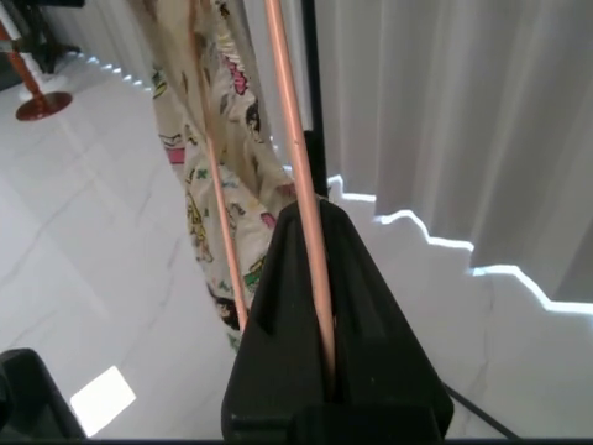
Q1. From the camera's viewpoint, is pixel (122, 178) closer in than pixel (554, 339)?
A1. no

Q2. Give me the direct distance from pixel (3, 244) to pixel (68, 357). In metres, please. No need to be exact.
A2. Somewhere around 0.8 metres.

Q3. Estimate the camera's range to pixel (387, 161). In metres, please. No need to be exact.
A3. 1.5 metres from the camera.

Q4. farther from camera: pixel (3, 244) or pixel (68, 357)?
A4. Pixel (3, 244) is the farther one.

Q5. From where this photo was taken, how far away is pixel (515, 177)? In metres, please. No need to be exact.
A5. About 1.2 metres from the camera.

